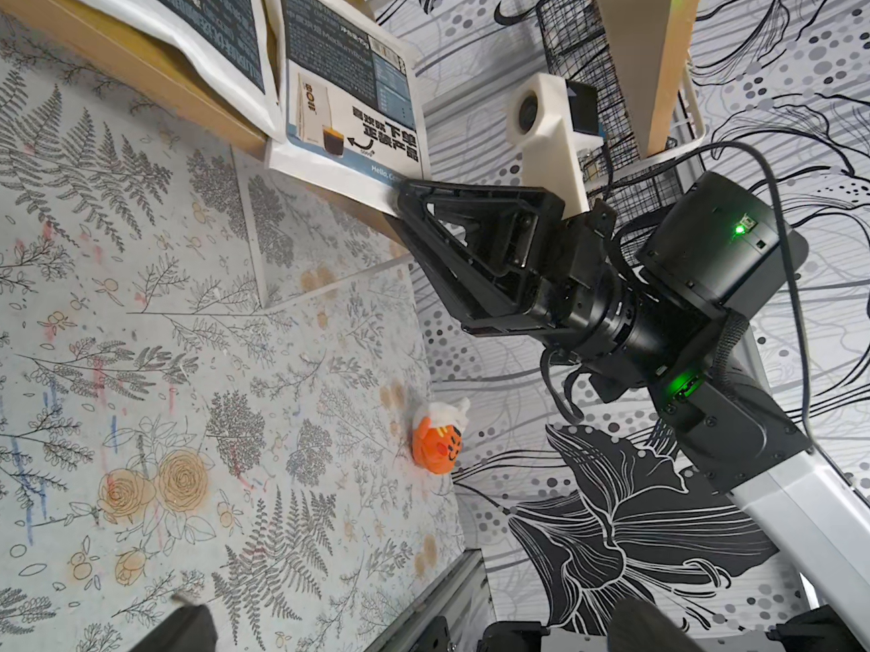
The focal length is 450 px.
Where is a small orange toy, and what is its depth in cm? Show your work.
Pixel: (440, 419)
Endpoints: (436, 473), (441, 402)
Size in pixels = sqrt((441 - 436)**2 + (473 - 402)**2) = 71 px
Physical size ~ 9.3 cm
Distance from the camera = focal length * physical size / size in pixels = 450 * 9.3 / 71 = 58.9 cm
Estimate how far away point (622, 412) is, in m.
0.708
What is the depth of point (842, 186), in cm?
61.0
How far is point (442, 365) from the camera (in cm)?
83.0
